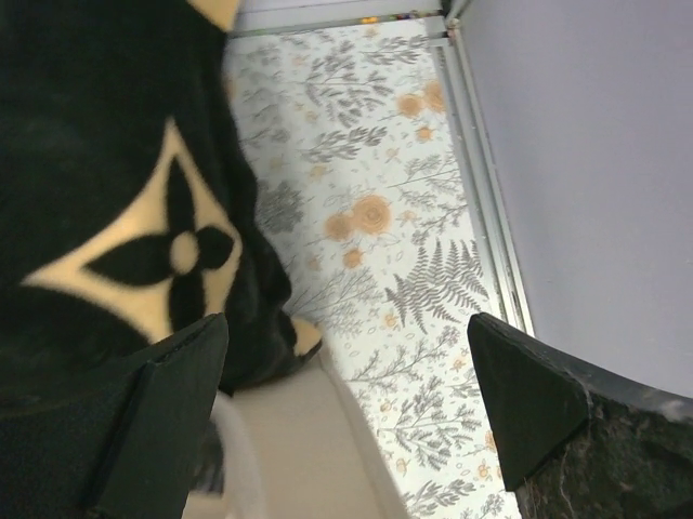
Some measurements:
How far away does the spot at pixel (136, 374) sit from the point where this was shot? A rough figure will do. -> The depth is 3 in.
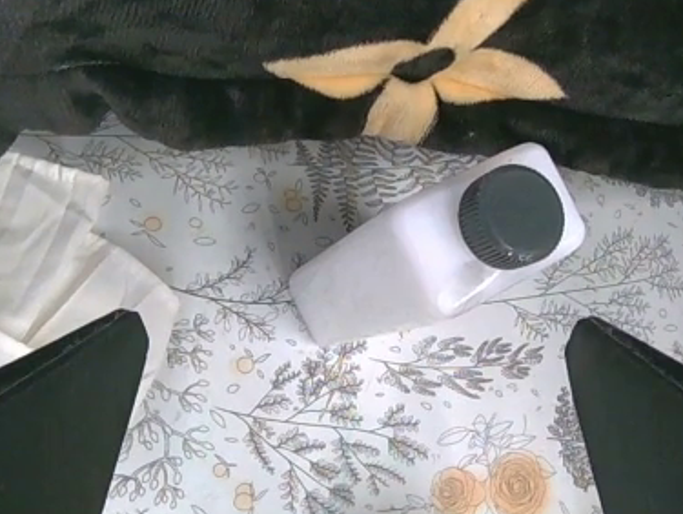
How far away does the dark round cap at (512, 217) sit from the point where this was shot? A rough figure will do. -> The depth is 9 in.
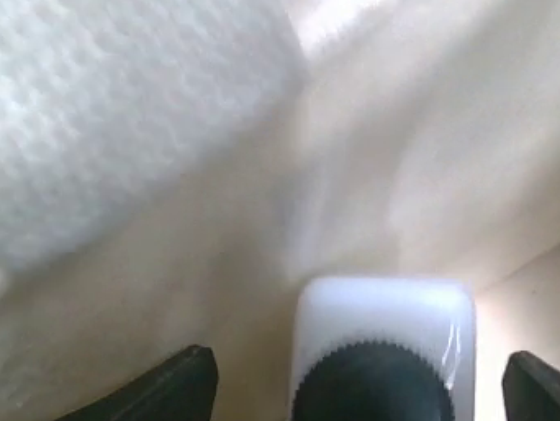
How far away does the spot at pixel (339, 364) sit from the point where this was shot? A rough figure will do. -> The depth is 5 in.
